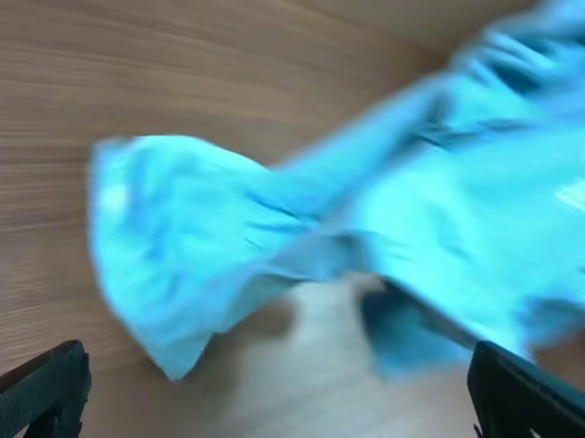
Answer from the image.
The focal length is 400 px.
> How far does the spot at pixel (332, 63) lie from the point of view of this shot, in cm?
Maybe 52.5 centimeters.
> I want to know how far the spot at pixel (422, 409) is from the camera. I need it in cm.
43.9 centimeters or so.
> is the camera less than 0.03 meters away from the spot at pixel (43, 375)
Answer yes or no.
No
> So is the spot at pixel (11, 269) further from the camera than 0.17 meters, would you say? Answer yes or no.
Yes
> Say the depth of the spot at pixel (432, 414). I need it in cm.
Maybe 44.6 centimeters.
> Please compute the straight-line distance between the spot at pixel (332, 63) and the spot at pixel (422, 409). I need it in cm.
I'd say 43.6 centimeters.
